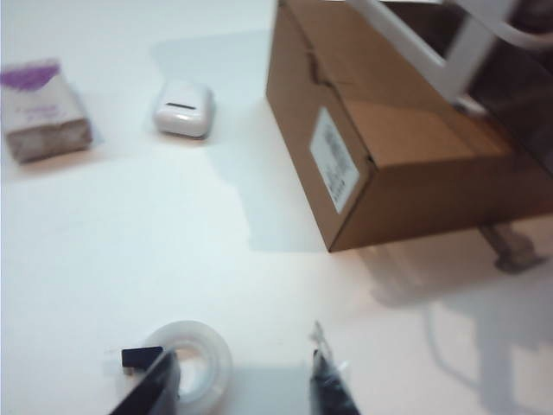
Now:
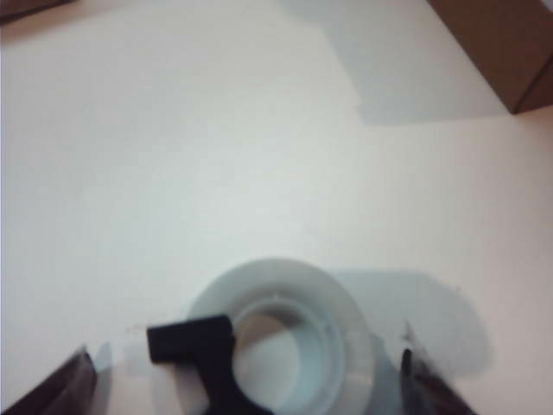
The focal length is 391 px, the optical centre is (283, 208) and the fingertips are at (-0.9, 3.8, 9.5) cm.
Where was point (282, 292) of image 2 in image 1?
[190, 338]
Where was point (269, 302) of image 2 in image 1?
[183, 342]
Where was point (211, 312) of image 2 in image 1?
[154, 345]
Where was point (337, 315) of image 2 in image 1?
[216, 352]
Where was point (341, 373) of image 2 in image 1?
[212, 378]
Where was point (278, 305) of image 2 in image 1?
[188, 344]
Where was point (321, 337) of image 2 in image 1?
[206, 362]
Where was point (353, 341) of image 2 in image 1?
[221, 365]
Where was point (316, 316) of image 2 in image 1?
[205, 351]
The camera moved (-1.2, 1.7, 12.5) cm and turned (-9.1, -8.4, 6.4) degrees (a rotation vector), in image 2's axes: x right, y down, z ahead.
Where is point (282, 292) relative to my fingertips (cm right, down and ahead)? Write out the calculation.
Same point in image 1: (190, 338)
Lens distortion: small
Without the rotation = (190, 338) rotated by (9.1, 8.4, -6.4) degrees = (262, 276)
Parallax in x = 262 - 282 = -20 px
Pixels from centre = 262 - 283 = -21 px
Depth = (focal length * move right - pixels from centre * move ahead) / parallax = (391 * (-1.2) - (-21) * 12.5) / (-20) = (-469.2 - (-262.5)) / (-20) = -206.7 / (-20) = 10.3 cm
Right of the camera = (x - centre x) * depth / focal length = (282 - 283) * 10.3 / 391 = 0.0 cm
Down from the camera = (y - centre y) * depth / focal length = (292 - 208) * 10.3 / 391 = 2.2 cm
Offset = (right, down, depth) - fingertips = (0.0, 2.2, 10.3) - (-0.9, 3.8, 9.5) = (0.9, -1.6, 0.8) cm
Would the fingertips close on that exact spot? maybe
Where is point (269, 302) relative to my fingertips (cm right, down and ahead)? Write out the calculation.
Same point in image 1: (183, 342)
Lens distortion: small
Without the rotation = (183, 342) rotated by (9.1, 8.4, -6.4) degrees = (256, 280)
Parallax in y = 280 - 302 = -22 px
Pixels from centre = 280 - 208 = 72 px
Depth = (focal length * move down - pixels from centre * move ahead) / parallax = (391 * 1.7 - 72 * 12.5) / (-22) = (664.7 - 900) / (-22) = -235.3 / (-22) = 10.7 cm
Right of the camera = (x - centre x) * depth / focal length = (269 - 283) * 10.7 / 391 = -0.4 cm
Down from the camera = (y - centre y) * depth / focal length = (302 - 208) * 10.7 / 391 = 2.6 cm
Offset = (right, down, depth) - fingertips = (-0.4, 2.6, 10.7) - (-0.9, 3.8, 9.5) = (0.5, -1.2, 1.2) cm
Would the fingertips close on that exact spot? no
